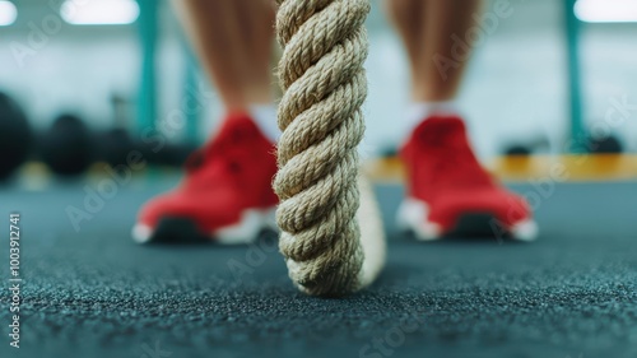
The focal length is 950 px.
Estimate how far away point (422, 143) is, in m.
1.26
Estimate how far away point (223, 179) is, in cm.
121.7
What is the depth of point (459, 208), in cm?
119.4
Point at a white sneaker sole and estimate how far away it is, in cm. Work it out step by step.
Location: (223, 233)
Edge pixels: (131, 235), (275, 223)
Span in pixels = sqrt((275 - 131)^2 + (235 - 223)^2) = 144 px
True span: about 18.3 cm
Distance = focal length * true span / span in pixels = 950 * 18.3 / 144 = 120.7 cm
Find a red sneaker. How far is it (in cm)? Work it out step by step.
Location: (218, 190)
Edge pixels: (138, 241), (273, 144)
Span in pixels = sqrt((273 - 138)^2 + (241 - 144)^2) = 166 px
True span: about 21.2 cm
Distance = focal length * true span / span in pixels = 950 * 21.2 / 166 = 121.3 cm
